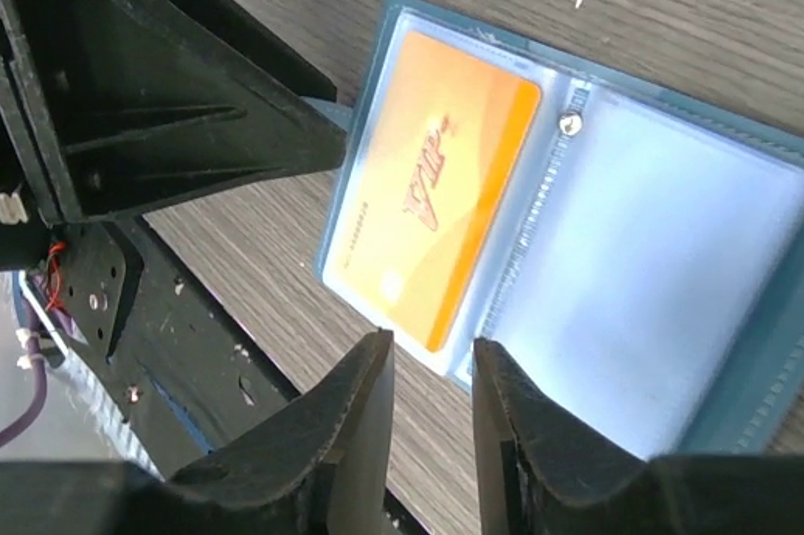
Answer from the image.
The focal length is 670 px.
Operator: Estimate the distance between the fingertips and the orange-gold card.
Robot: Approximately 7.2 centimeters.
